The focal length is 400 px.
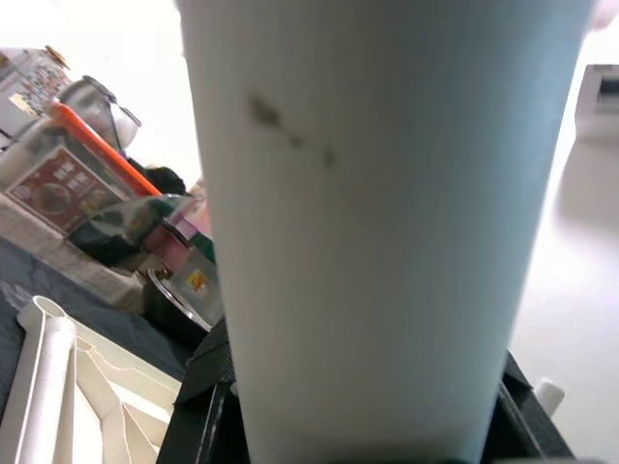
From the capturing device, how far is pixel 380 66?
0.135ft

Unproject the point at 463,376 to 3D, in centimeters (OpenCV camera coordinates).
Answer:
(2.2, 2.2, 5.8)

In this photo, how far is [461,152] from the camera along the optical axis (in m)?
0.04

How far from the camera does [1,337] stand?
1.711 feet

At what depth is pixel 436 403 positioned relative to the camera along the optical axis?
0.06 metres

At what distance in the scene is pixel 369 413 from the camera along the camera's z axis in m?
0.06

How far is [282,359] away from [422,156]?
0.03 meters

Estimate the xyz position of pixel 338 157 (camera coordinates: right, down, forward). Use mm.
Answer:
(3, -8, 45)

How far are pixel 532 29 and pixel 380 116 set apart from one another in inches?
0.68

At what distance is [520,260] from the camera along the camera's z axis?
54mm

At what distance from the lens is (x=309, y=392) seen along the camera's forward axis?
56 mm

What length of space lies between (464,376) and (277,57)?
0.05 meters

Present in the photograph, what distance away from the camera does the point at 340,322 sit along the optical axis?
52 millimetres

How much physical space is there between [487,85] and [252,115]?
2.6 centimetres

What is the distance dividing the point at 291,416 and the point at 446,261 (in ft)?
0.11

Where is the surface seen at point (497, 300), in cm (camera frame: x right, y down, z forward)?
(2.5, 1.0, 5.3)

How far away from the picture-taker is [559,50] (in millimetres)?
43
